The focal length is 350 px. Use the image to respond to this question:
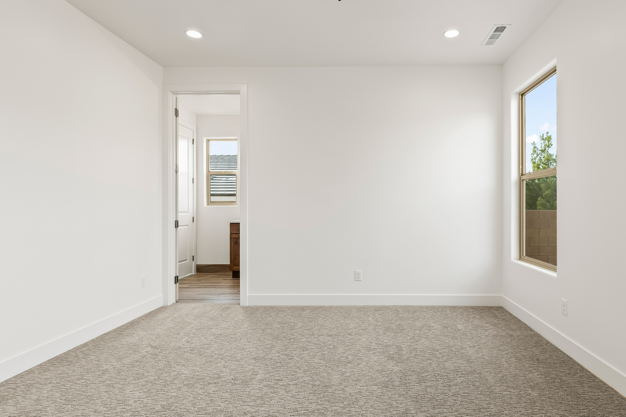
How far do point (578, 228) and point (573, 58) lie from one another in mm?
1233

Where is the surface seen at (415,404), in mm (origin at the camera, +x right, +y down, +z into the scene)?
(557, 1073, 1955)

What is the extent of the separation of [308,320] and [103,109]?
268 centimetres

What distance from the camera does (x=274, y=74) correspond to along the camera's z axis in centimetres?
395

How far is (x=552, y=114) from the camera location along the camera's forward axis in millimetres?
3045

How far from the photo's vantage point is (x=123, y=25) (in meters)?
2.95

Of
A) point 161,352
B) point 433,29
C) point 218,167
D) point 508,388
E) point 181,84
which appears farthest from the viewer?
point 218,167

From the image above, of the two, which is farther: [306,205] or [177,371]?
[306,205]

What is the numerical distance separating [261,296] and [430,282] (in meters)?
1.90

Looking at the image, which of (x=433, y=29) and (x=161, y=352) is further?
(x=433, y=29)

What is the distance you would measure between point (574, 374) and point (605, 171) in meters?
1.32

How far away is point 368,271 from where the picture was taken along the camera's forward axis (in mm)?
3991

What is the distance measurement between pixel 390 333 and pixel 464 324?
787mm

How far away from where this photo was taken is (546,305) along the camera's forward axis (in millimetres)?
3046

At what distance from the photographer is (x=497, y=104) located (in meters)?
3.97

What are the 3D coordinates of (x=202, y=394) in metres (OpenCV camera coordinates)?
(-0.64, 1.08, 2.01)

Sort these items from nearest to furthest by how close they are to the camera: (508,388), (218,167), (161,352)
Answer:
(508,388), (161,352), (218,167)

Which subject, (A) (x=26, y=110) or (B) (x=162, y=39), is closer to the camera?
(A) (x=26, y=110)

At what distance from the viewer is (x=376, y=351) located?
8.78 feet

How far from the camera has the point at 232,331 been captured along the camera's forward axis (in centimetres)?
310

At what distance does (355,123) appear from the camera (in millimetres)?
3976

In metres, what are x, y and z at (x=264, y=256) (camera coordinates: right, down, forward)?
(-0.55, 0.54, 3.96)

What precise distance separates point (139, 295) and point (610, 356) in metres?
3.81
